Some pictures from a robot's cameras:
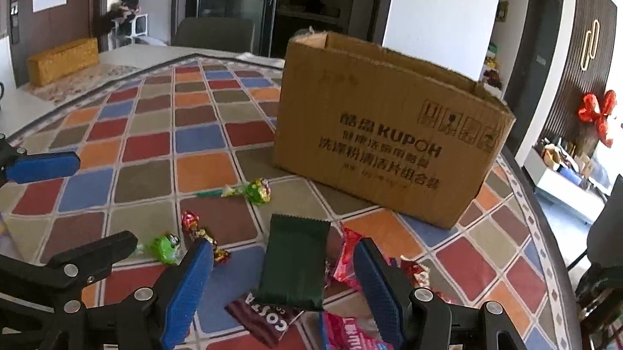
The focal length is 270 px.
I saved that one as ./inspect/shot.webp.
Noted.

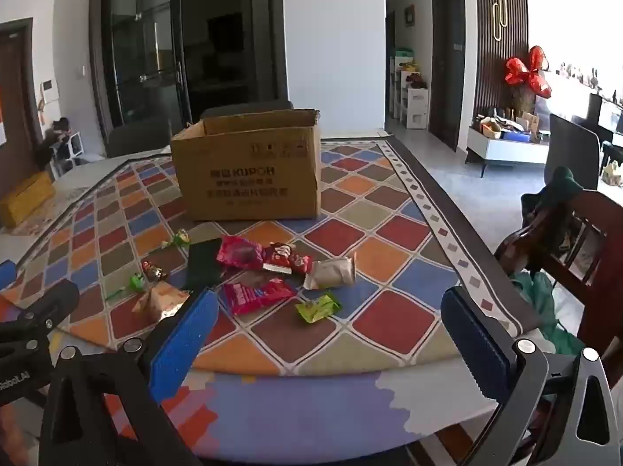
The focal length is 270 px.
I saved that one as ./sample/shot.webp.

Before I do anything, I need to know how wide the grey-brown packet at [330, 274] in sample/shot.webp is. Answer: Around 3.3 cm
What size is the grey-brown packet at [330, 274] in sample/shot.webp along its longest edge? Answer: Around 5.8 cm
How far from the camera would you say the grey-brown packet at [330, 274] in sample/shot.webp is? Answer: Around 29.6 cm
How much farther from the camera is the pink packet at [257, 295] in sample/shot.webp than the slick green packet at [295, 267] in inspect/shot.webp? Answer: 8.6 cm
